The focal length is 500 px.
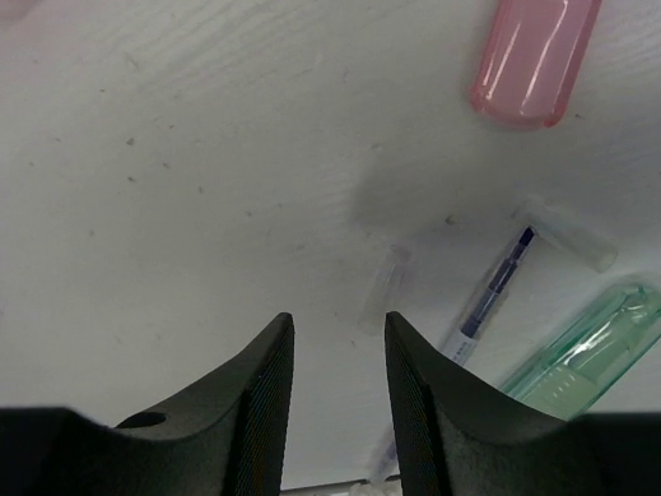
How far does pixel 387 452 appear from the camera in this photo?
0.227 metres

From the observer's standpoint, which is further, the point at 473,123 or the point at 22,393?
the point at 22,393

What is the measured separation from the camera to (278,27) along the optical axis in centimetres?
16.0

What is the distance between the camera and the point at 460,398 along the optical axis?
8.3cm

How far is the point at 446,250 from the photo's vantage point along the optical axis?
178 mm

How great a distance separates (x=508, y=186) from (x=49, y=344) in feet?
0.770

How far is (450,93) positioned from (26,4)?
15.1 cm

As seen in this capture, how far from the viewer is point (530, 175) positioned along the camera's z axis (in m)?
0.159

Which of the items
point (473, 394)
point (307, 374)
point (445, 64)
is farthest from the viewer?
point (307, 374)

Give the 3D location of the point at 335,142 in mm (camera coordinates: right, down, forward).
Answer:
(2, -36, 171)

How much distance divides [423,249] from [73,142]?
142 millimetres

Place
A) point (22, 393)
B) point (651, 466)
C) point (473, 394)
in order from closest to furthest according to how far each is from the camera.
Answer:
point (651, 466) < point (473, 394) < point (22, 393)

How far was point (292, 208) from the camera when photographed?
18.7 centimetres

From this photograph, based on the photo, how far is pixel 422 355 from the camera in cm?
10.7

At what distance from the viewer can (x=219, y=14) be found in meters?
0.163

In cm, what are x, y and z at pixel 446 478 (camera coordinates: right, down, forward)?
(1.5, 2.9, 6.3)

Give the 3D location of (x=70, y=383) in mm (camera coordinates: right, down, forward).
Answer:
(-138, 72, 267)

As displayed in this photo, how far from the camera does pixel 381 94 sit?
160 mm

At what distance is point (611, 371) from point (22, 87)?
24.1cm

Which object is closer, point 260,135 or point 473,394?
point 473,394

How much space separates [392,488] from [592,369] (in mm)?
114

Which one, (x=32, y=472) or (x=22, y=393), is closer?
(x=32, y=472)
